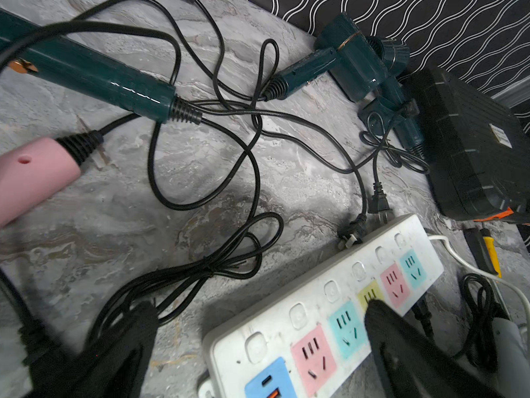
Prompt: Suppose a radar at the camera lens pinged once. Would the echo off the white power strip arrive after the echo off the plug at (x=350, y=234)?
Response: no

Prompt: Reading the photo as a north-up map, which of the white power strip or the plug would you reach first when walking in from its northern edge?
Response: the plug

